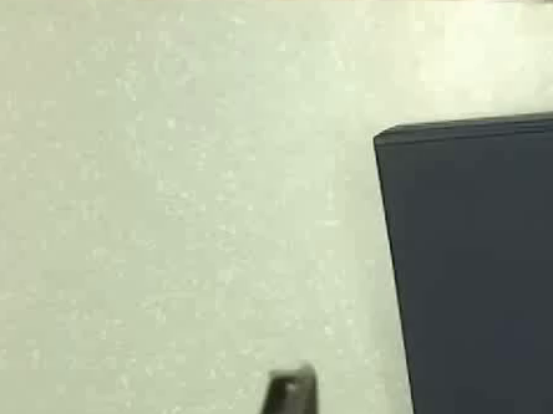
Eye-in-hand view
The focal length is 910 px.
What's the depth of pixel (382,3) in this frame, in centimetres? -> around 59.6 centimetres
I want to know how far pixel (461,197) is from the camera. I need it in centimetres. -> around 54.2 centimetres
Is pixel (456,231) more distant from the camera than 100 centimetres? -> nope
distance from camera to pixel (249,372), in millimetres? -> around 660 millimetres
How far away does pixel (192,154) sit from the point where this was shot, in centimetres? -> around 65.8 centimetres
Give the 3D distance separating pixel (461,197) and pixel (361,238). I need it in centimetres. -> around 9.5 centimetres
